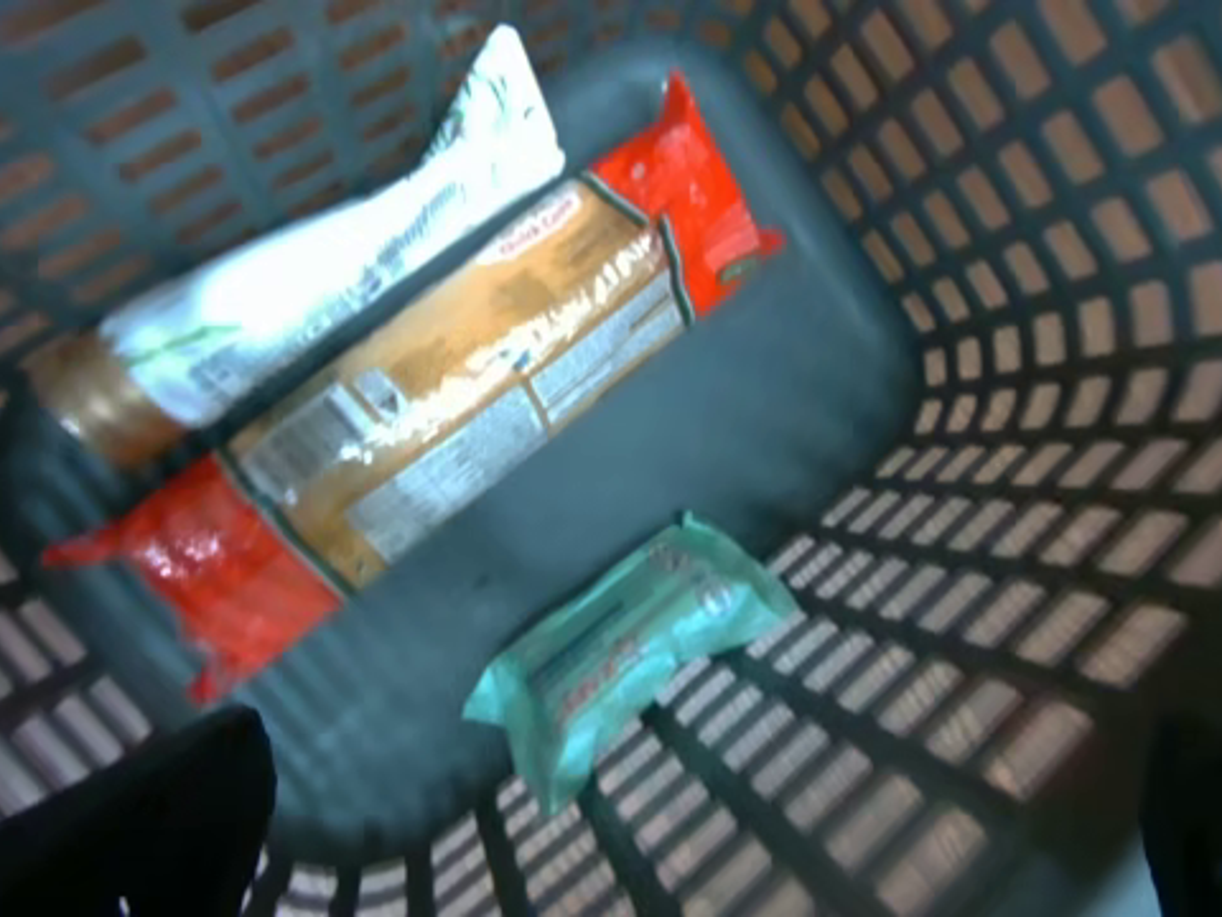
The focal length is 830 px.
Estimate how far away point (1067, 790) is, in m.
0.171
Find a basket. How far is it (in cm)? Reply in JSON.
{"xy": [1078, 416], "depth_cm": 30.9}
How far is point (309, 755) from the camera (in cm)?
33.2
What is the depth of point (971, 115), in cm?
31.6
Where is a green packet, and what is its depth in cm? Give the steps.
Location: (686, 599)
Opposite edges: (509, 748), (741, 553)
Size in pixels = sqrt((741 - 509)**2 + (748 - 553)**2) = 303 px
Actual size ~ 11.9 cm
Depth = focal length * actual size / size in pixels = 830 * 11.9 / 303 = 32.6 cm
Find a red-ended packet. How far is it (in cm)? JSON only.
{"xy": [291, 518], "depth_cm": 29.3}
